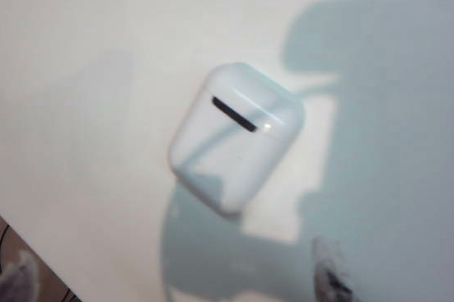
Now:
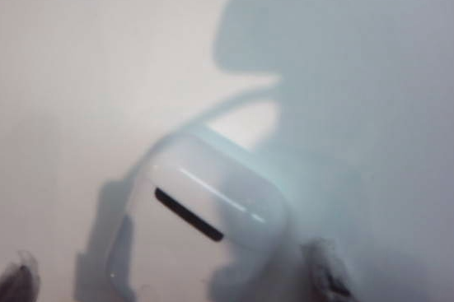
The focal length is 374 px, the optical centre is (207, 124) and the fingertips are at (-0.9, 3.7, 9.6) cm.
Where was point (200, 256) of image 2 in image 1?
[239, 141]
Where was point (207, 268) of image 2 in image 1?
[243, 149]
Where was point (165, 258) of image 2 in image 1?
[214, 143]
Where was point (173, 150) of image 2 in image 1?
[227, 72]
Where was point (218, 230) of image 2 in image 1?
[254, 125]
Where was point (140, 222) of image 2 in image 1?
[199, 118]
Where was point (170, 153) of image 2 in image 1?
[226, 74]
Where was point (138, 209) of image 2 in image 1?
[198, 109]
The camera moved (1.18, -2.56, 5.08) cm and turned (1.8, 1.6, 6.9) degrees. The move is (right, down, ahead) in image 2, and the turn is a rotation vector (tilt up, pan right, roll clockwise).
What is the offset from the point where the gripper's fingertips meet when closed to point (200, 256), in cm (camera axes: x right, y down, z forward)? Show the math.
In image 1: (239, 141)
Lens distortion: small
Corrected for the turn = (239, 141) rotated by (-1.8, -1.6, -6.9) degrees = (231, 149)
Parallax in y = 149 - 256 = -107 px
Pixels from centre = 149 - 124 = 25 px
Depth = (focal length × move down - pixels from centre × move ahead) / parallax = (374 × (-2.56) - 25 × 5.08) / (-107) = (-957.44 - 127) / (-107) = -1084.44 / (-107) = 10.1 cm
Right of the camera = (x - centre x) × depth / focal length = (200 - 207) × 10.1 / 374 = -0.2 cm
Down from the camera = (y - centre y) × depth / focal length = (256 - 124) × 10.1 / 374 = 3.6 cm
Offset = (right, down, depth) - fingertips = (-0.2, 3.6, 10.1) - (-0.9, 3.7, 9.6) = (0.7, -0.1, 0.5) cm
Between the fingers? maybe
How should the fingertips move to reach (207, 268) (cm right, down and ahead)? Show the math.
In image 1: (243, 149)
Lens distortion: small
Corrected for the turn = (243, 149) rotated by (-1.8, -1.6, -6.9) degrees = (236, 157)
Parallax in y = 157 - 268 = -111 px
Pixels from centre = 157 - 124 = 33 px
Depth = (focal length × move down - pixels from centre × move ahead) / parallax = (374 × (-2.56) - 33 × 5.08) / (-111) = (-957.44 - 167.64) / (-111) = -1125.08 / (-111) = 10.1 cm
Right of the camera = (x - centre x) × depth / focal length = (207 - 207) × 10.1 / 374 = 0.0 cm
Down from the camera = (y - centre y) × depth / focal length = (268 - 124) × 10.1 / 374 = 3.9 cm
Offset = (right, down, depth) - fingertips = (0.0, 3.9, 10.1) - (-0.9, 3.7, 9.6) = (0.9, 0.2, 0.5) cm
Between the fingers? yes
